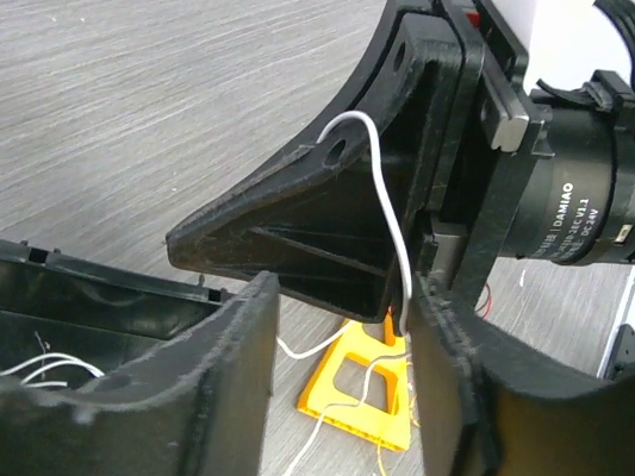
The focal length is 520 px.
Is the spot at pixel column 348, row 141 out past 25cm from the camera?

No

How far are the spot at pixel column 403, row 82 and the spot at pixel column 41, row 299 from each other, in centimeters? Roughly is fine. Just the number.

25

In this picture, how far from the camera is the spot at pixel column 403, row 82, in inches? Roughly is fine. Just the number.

5

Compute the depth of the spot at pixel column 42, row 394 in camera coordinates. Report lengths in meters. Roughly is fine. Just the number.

0.04

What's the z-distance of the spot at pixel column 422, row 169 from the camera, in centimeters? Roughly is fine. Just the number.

14

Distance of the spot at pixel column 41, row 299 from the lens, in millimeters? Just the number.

288

